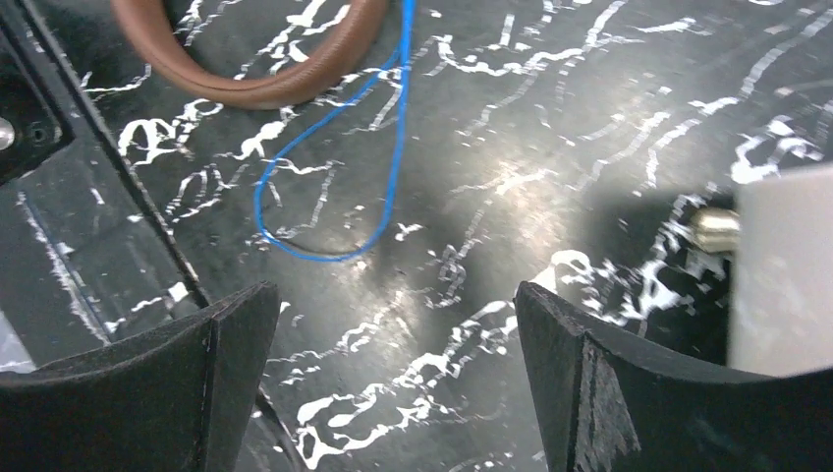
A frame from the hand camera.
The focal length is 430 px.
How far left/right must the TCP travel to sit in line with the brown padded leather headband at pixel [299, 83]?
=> Left 5.2 cm.
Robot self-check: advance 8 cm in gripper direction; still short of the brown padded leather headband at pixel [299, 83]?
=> Yes.
